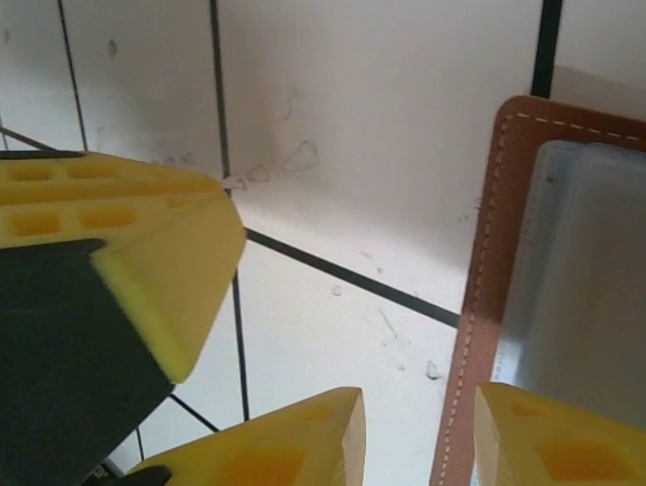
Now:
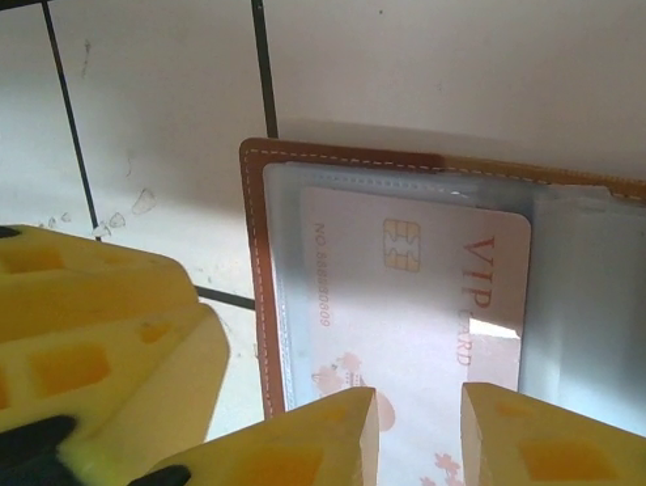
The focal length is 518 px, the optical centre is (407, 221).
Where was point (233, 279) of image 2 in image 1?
[418, 277]
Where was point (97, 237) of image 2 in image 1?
[227, 190]
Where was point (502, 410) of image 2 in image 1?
on the gripper
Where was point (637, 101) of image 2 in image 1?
out of view
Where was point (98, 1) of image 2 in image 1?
out of view
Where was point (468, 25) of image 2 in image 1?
out of view
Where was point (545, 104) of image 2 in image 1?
out of view
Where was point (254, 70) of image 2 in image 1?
out of view
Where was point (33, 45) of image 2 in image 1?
out of view
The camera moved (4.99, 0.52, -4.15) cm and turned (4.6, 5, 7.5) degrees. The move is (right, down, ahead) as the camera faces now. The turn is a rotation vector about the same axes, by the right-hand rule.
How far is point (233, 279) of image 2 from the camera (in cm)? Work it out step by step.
Same point in image 1: (418, 277)
Lens distortion: small
With the camera's turn undone = (418, 277) rotated by (-4.6, -5, -7.5) degrees = (383, 321)
Shift in x = 383 − 233 = 150 px
Pixels from centre = 383 − 407 = -24 px
Depth = (focal length × move right − pixels from centre × move ahead) ÷ shift = (518 × 4.99 − (-24) × (-4.15)) ÷ 150 = (2584.82 − 99.6) ÷ 150 = 2485.22 ÷ 150 = 16.6 cm
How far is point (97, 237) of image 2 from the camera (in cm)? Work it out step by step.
Same point in image 1: (227, 190)
Lens distortion: small
With the camera's turn undone = (227, 190) rotated by (-4.6, -5, -7.5) degrees = (175, 259)
Shift in x = 175 − 97 = 78 px
Pixels from centre = 175 − 407 = -232 px
Depth = (focal length × move right − pixels from centre × move ahead) ÷ shift = (518 × 4.99 − (-232) × (-4.15)) ÷ 78 = (2584.82 − 962.8) ÷ 78 = 1622.02 ÷ 78 = 20.8 cm
